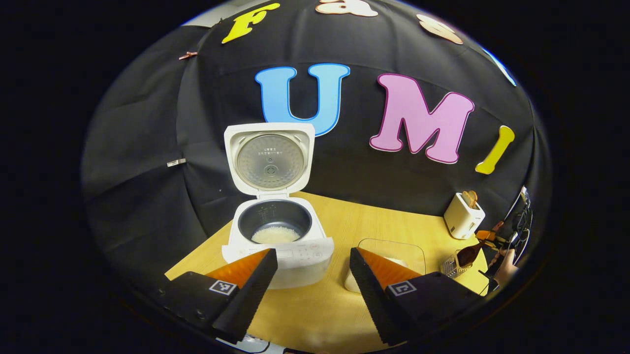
The point at 301,270 nearer to the lens than the point at 271,188? -> Yes.
what is distance between the point at 271,188 and the point at 412,211
In cm, please. -> About 65.4 centimetres.
Can you tell how far the point at 412,211 is from the camera? In cm, please. -> About 65.6 centimetres.
